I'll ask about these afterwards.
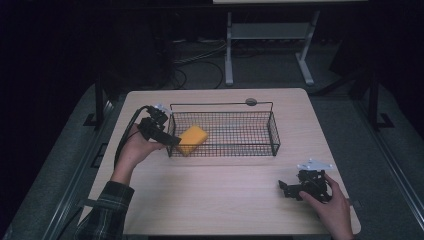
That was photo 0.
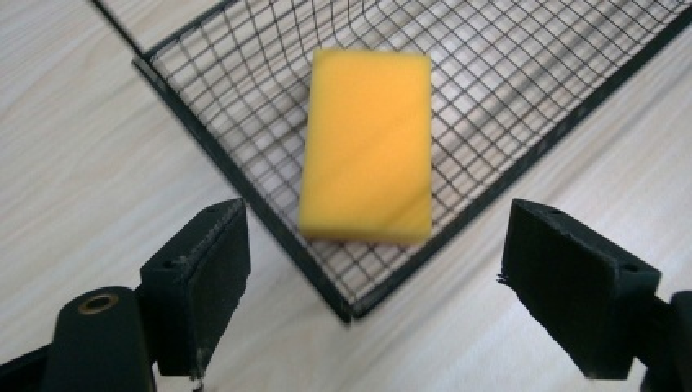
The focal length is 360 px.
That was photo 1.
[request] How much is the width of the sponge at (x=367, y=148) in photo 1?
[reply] around 6.6 cm
